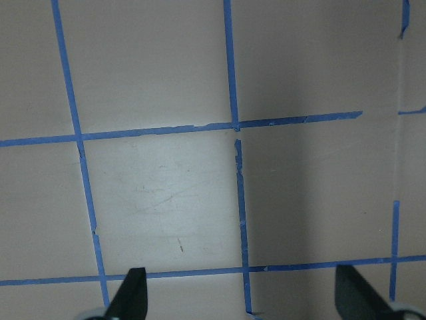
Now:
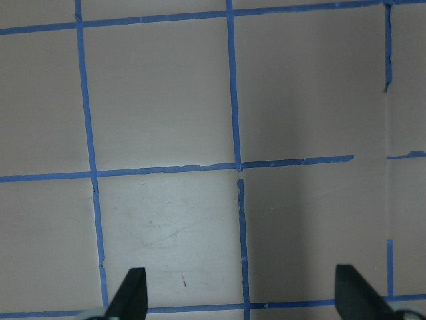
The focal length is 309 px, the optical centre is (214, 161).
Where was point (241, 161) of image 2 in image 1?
[239, 120]
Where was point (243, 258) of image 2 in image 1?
[241, 222]
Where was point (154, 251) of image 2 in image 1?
[148, 216]
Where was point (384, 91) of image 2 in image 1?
[399, 37]
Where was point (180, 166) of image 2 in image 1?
[172, 127]
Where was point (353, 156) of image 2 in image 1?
[361, 112]
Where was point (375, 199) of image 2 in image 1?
[383, 158]
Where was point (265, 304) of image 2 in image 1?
[265, 267]
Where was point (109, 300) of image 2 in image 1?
[105, 266]
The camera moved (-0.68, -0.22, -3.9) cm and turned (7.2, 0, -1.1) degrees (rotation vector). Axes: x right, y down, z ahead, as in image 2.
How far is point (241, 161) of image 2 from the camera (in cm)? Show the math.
In image 1: (239, 120)
Lens distortion: small
With the camera's turn undone = (239, 120) rotated by (-7.2, 0, 1.1) degrees = (239, 160)
Shift in x = 239 − 241 = -2 px, too small to triangulate
Depth by eye ≈ 50.4 cm
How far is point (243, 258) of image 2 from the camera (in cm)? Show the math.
In image 1: (241, 222)
Lens distortion: small
With the camera's turn undone = (241, 222) rotated by (-7.2, 0, 1.1) degrees = (240, 264)
Shift in y = 264 − 258 = 6 px, too small to triangulate
Depth by eye ≈ 51.8 cm
